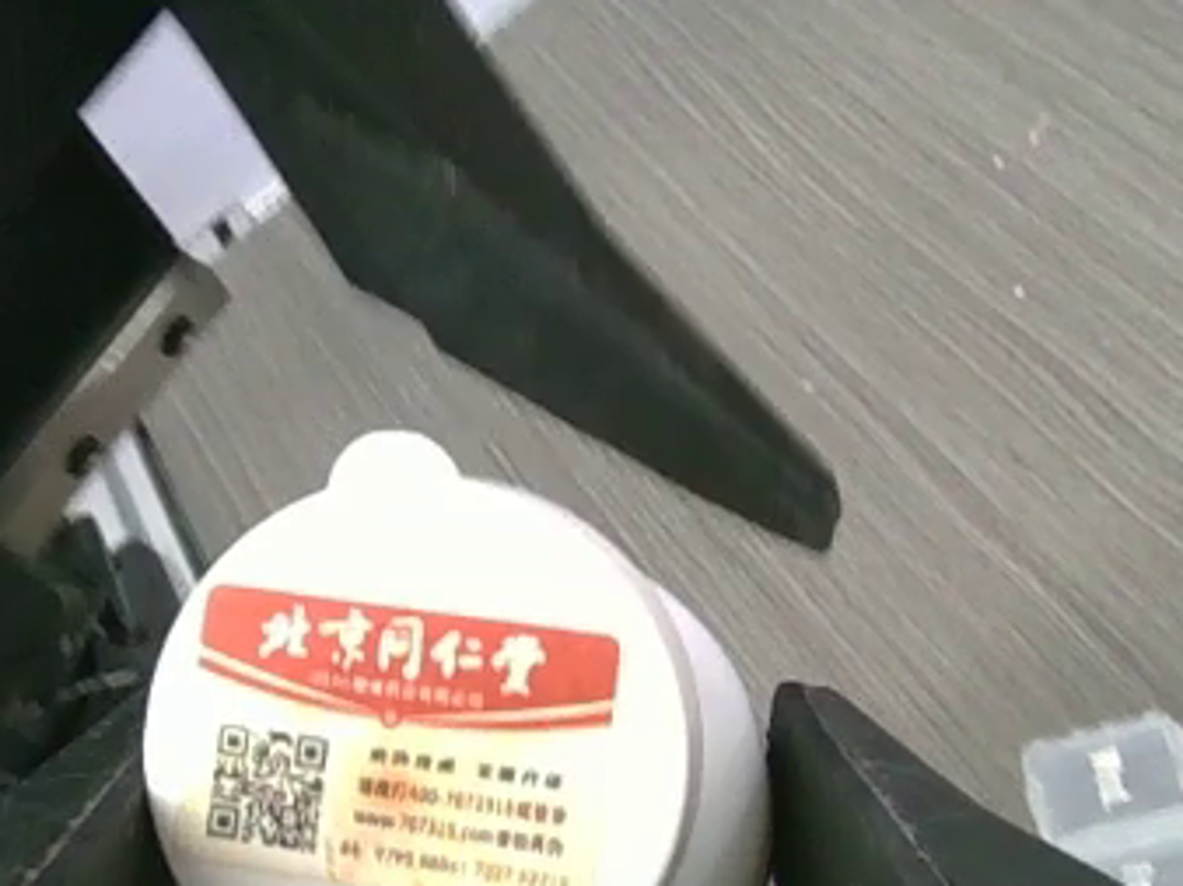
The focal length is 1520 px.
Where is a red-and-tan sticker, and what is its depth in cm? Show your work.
Location: (414, 726)
Edge pixels: (211, 727), (600, 779)
Size in pixels = sqrt((600 - 211)**2 + (779 - 727)**2) = 392 px
Real size ~ 2.8 cm
Depth = focal length * real size / size in pixels = 1520 * 2.8 / 392 = 10.9 cm
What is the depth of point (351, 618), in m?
0.109
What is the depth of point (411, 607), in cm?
10.8
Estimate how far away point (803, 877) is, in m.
0.129
